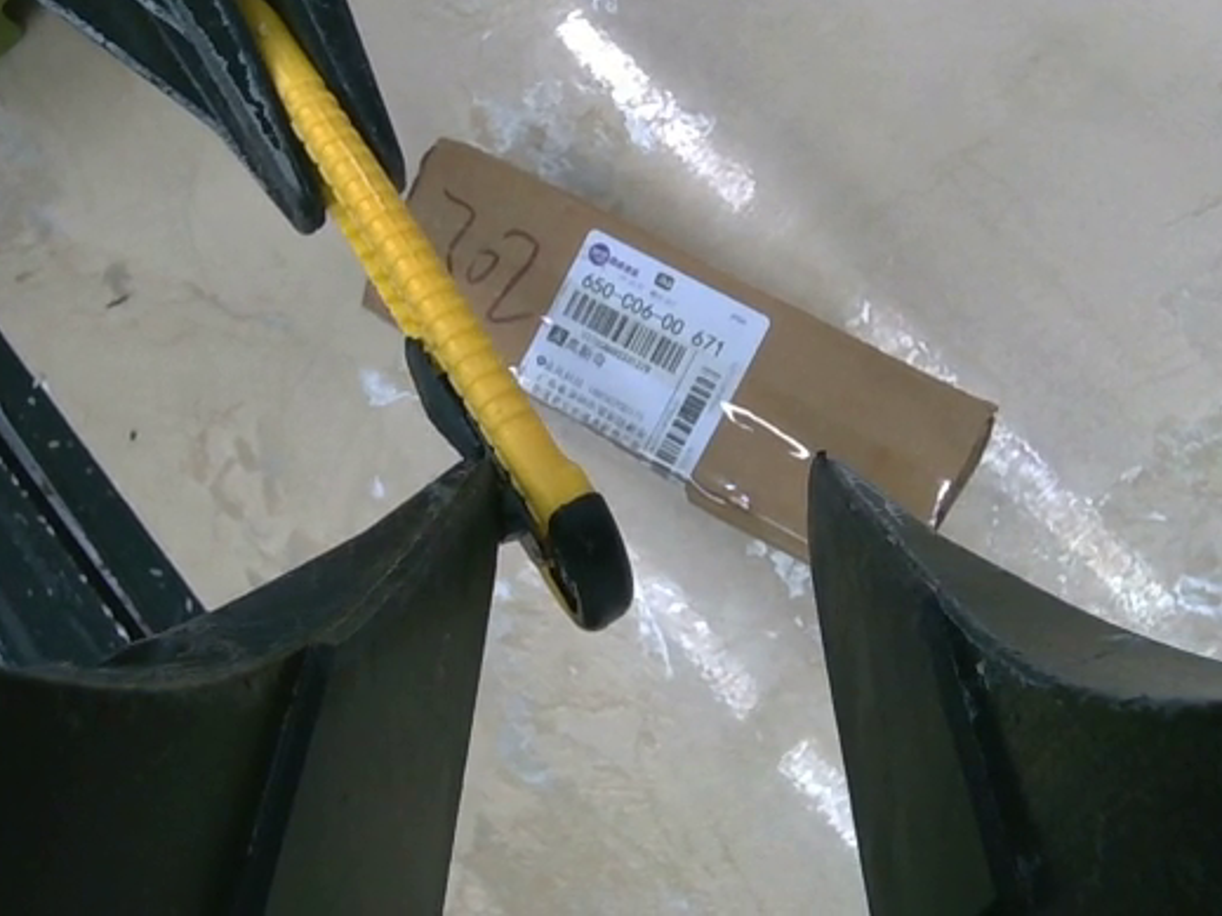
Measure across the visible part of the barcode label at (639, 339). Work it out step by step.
True span ≈ 4.7 cm
Endpoints: (568, 300), (679, 362)
Span in pixels = √((679 - 568)² + (362 - 300)²) = 127 px
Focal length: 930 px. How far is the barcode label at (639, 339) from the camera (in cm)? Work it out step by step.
Distance = focal length · true span / span in pixels = 930 · 4.7 / 127 = 34.4 cm
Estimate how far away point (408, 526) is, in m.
0.112
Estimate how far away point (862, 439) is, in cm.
31.5
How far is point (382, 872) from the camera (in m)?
0.089
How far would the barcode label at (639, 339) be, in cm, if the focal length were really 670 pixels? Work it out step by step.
Distance = focal length · true span / span in pixels = 670 · 4.7 / 127 = 24.8 cm
